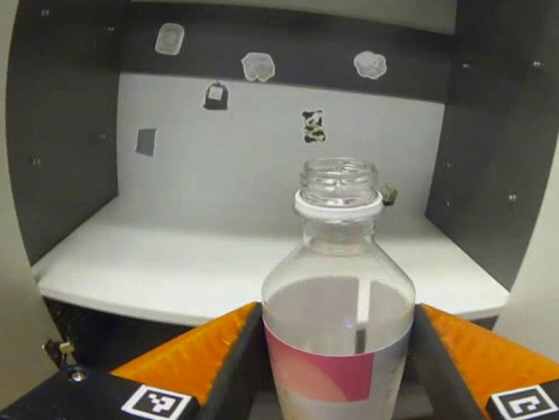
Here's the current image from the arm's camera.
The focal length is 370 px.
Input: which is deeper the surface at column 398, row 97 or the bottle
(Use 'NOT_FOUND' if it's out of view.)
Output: The surface at column 398, row 97
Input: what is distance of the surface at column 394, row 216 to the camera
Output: 52.3 cm
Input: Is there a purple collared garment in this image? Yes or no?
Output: No
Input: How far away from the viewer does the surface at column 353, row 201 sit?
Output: 10.9 cm
